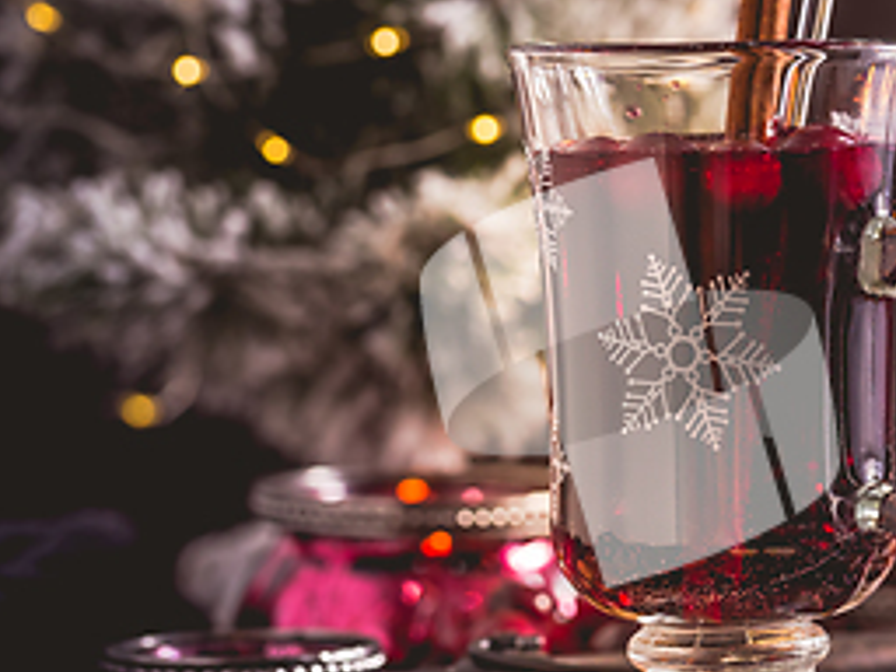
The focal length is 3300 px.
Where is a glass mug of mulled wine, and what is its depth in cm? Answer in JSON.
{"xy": [750, 372], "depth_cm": 60.6}
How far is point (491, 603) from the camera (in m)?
0.810
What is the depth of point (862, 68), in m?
0.614
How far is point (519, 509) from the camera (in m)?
0.808
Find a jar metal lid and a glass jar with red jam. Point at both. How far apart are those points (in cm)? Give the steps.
Jar metal lid: pixel (407, 502), depth: about 80.5 cm
Glass jar with red jam: pixel (414, 561), depth: about 81.4 cm
Gap in the image plane: about 1.5 cm
Depth gap = 81.4 - 80.5 = 0.9 cm
Distance = sqrt(gap in the image plane^2 + depth gap^2) = sqrt(1.5^2 + 0.9^2) = 1.7 cm
